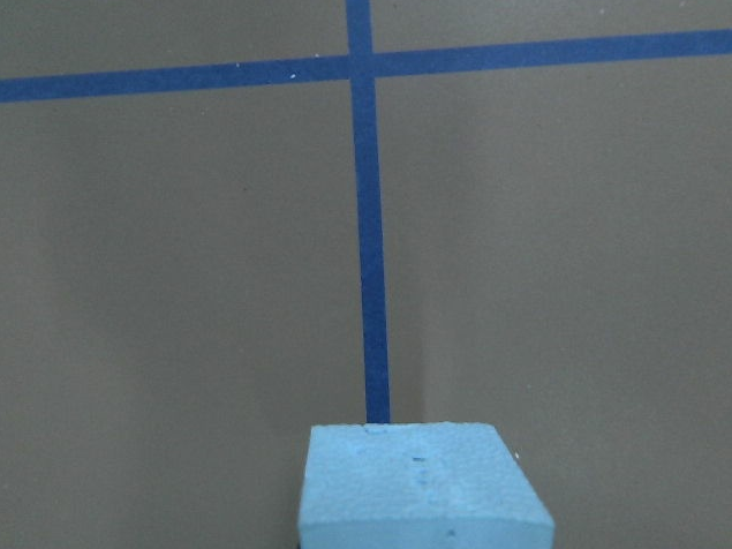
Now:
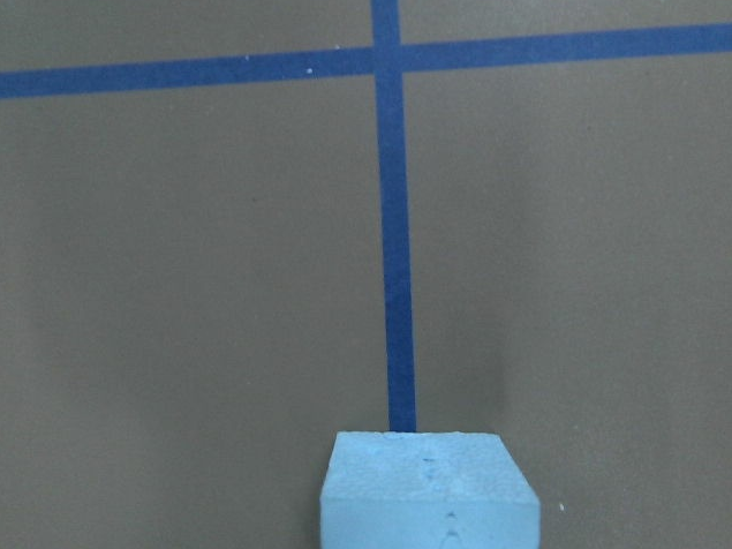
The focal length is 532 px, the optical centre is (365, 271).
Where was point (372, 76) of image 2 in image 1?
[348, 81]
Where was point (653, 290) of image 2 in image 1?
[594, 267]
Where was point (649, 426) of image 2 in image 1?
[591, 386]
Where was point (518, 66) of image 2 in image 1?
[475, 71]
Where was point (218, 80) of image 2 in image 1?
[212, 84]
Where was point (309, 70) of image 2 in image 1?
[293, 76]
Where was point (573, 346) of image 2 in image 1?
[525, 317]
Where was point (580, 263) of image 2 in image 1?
[530, 244]
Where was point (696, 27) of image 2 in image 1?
[631, 36]
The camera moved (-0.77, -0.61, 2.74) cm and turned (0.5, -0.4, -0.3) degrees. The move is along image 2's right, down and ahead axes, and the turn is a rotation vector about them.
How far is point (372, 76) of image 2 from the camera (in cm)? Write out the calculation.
In image 1: (348, 81)
Lens distortion: small
Without the rotation = (348, 81) rotated by (-0.5, 0.4, 0.3) degrees = (353, 86)
Parallax in x = 353 - 372 = -19 px
Pixels from centre = 353 - 365 = -12 px
Depth = (focal length * move right - pixels from centre * move ahead) / parallax = (532 * (-0.77) - (-12) * 2.74) / (-19) = (-409.64 - (-32.88)) / (-19) = -376.76 / (-19) = 19.8 cm
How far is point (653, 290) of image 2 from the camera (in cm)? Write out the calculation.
In image 1: (594, 267)
Lens distortion: small
Without the rotation = (594, 267) rotated by (-0.5, 0.4, 0.3) degrees = (598, 273)
Parallax in x = 598 - 653 = -55 px
Pixels from centre = 598 - 365 = 233 px
Depth = (focal length * move right - pixels from centre * move ahead) / parallax = (532 * (-0.77) - 233 * 2.74) / (-55) = (-409.64 - 638.42) / (-55) = -1048.06 / (-55) = 19.1 cm
